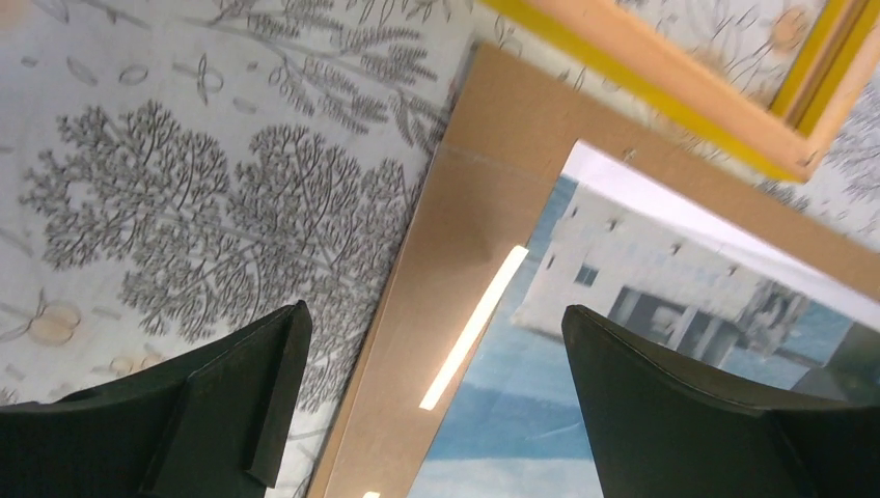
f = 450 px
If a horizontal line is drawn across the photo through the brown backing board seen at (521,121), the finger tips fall below it.
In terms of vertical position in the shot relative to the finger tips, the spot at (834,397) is further down.
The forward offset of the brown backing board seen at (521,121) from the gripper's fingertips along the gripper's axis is 60 mm.
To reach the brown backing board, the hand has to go right.
